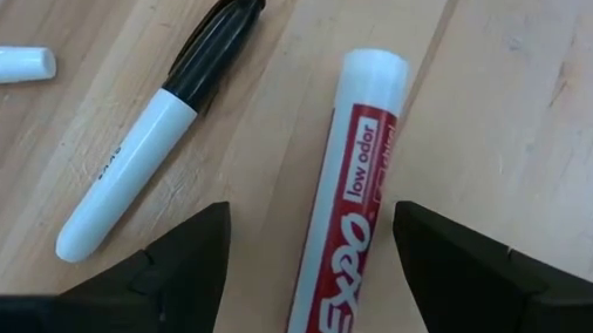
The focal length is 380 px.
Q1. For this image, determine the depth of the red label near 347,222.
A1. about 90mm

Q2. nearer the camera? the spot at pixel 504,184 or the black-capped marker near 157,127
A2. the black-capped marker near 157,127

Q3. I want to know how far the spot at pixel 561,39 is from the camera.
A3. about 119mm

